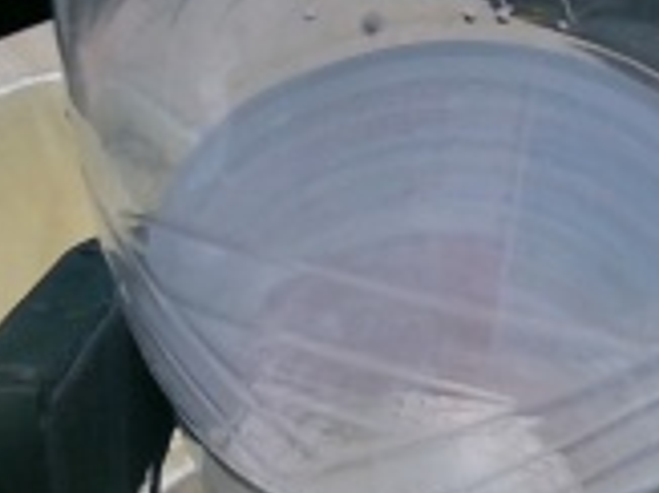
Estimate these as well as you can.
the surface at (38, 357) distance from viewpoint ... 7.2 centimeters
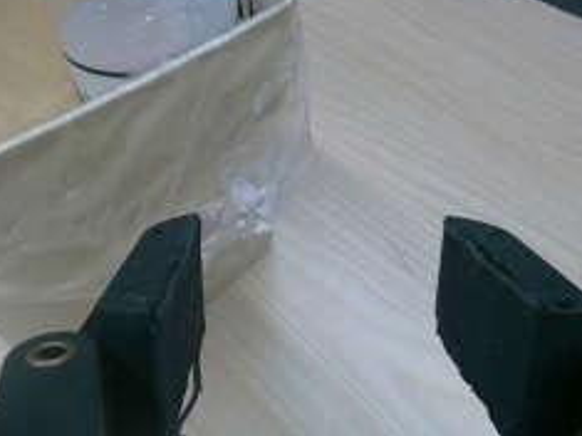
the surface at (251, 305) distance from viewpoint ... 26.9 centimeters
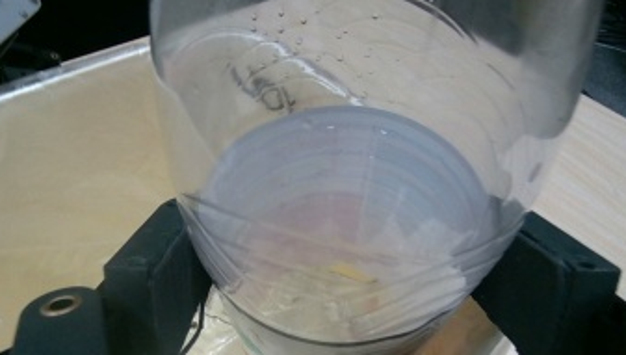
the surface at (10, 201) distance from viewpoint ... 15.6 centimeters
